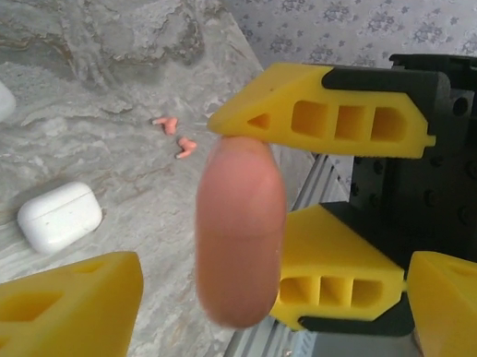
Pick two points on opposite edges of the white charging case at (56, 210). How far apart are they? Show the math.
Real size ≈ 4.2 cm
Edges: (48, 193), (72, 242)
Size in pixels = √((72 - 48)² + (242 - 193)²) = 55 px
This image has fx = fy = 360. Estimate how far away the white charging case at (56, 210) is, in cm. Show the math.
Distance from the camera = focal length × real size / size in pixels = 360 × 4.2 / 55 = 27.5 cm
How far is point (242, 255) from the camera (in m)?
0.08
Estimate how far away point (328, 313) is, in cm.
12.0
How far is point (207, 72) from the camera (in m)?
0.55
